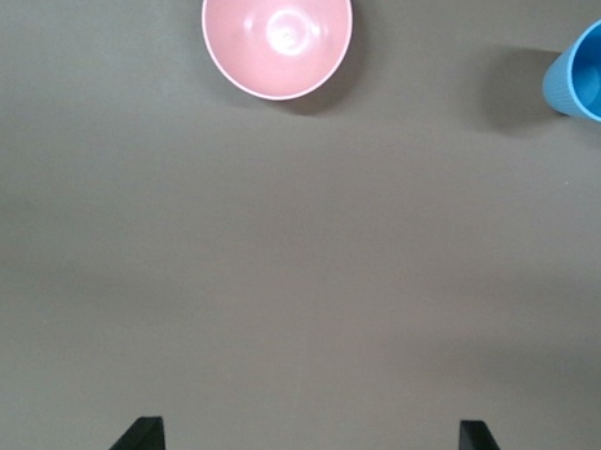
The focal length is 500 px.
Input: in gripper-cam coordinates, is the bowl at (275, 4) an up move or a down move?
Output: To be aimed dead at the bowl, I should move in my camera view up.
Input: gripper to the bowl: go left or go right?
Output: To line up with the bowl, the gripper must shift left.
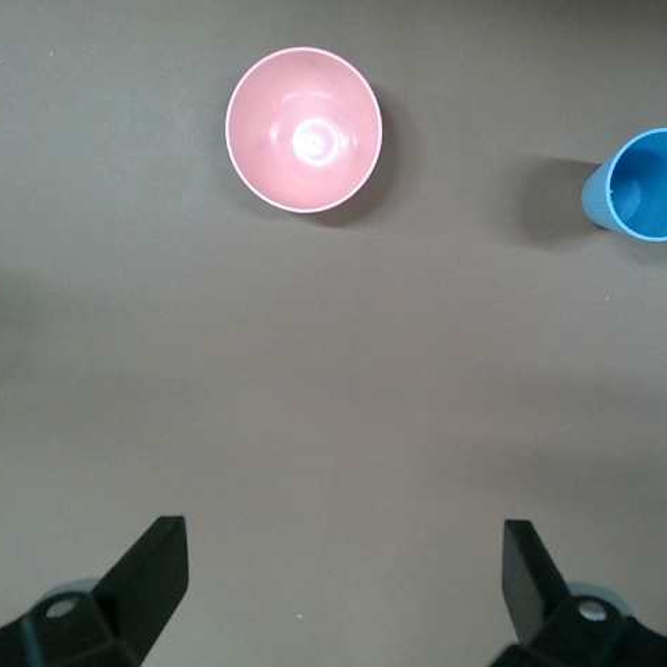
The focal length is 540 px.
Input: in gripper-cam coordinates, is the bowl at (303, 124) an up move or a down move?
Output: To be aimed dead at the bowl, I should move in my camera view up.
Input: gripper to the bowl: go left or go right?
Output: To line up with the bowl, the gripper must shift left.
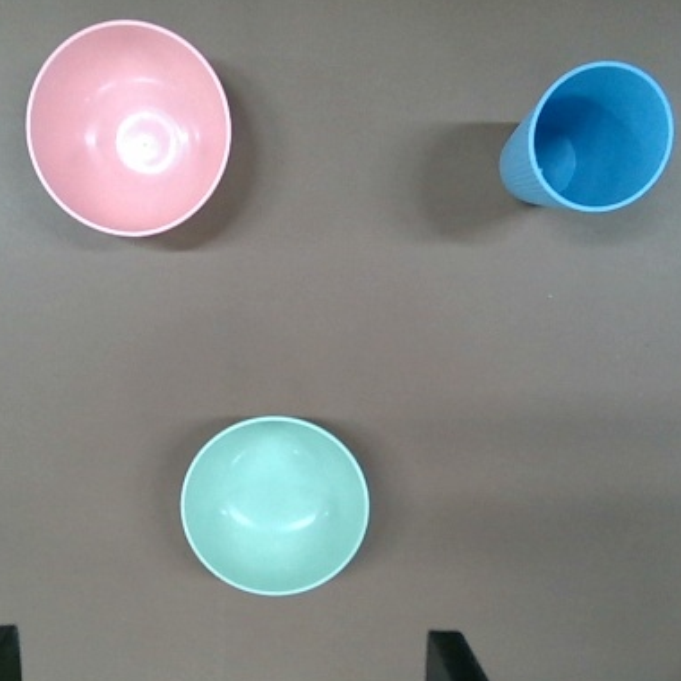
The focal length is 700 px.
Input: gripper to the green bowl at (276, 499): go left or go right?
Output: To line up with the green bowl, the gripper must shift right.
